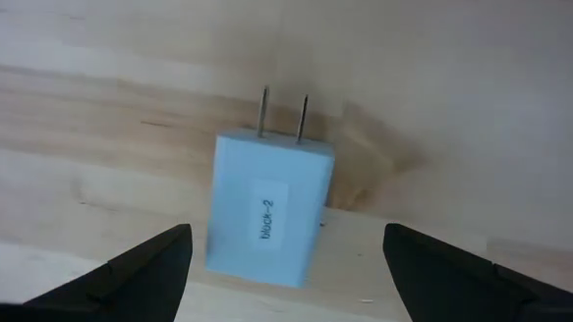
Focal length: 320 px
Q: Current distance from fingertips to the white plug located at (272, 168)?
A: Roughly 3.1 centimeters
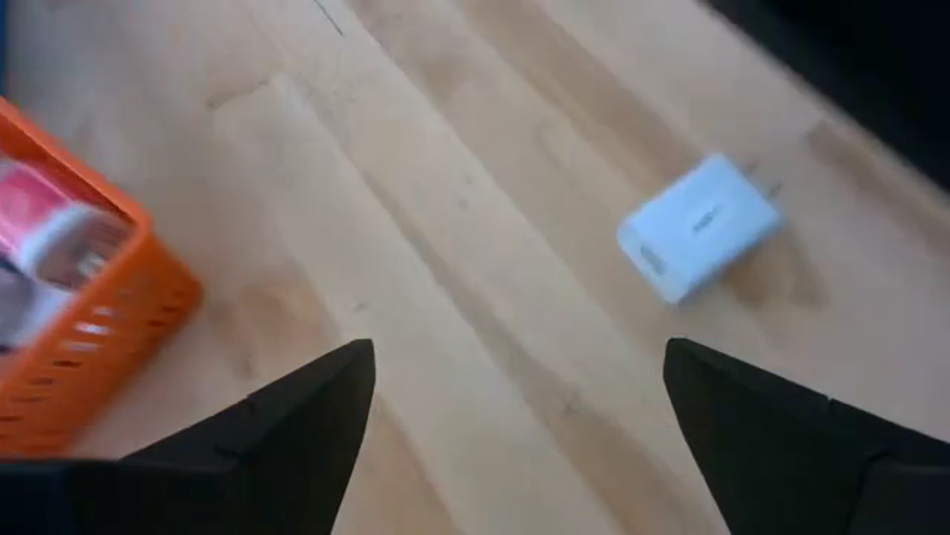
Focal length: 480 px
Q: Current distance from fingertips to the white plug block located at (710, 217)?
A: Roughly 10.1 centimeters
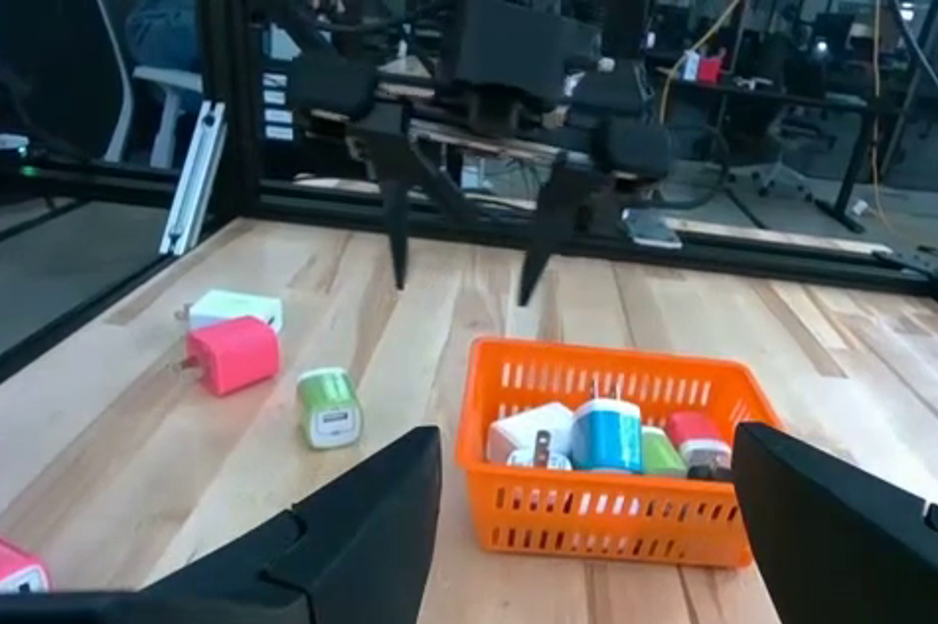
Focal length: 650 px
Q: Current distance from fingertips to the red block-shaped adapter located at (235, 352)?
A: Roughly 31.4 centimeters
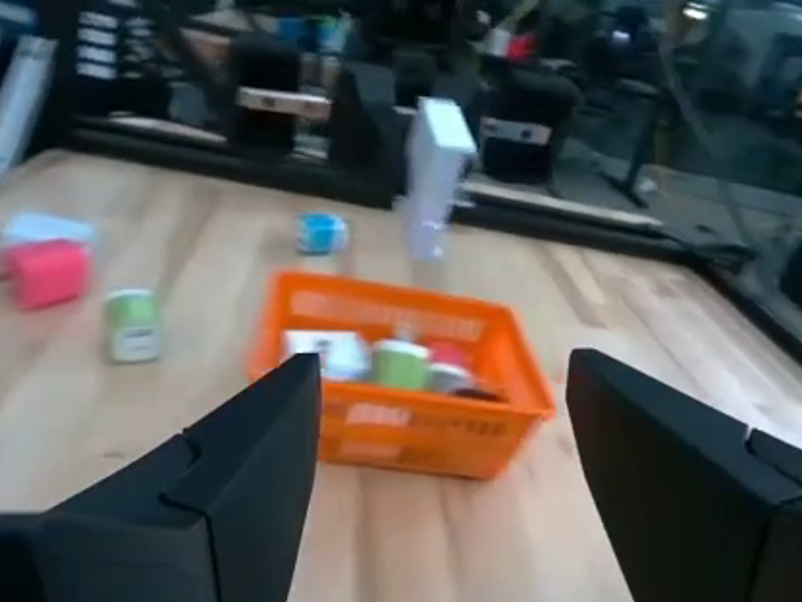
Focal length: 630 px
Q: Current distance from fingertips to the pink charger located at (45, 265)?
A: Roughly 35.4 centimeters
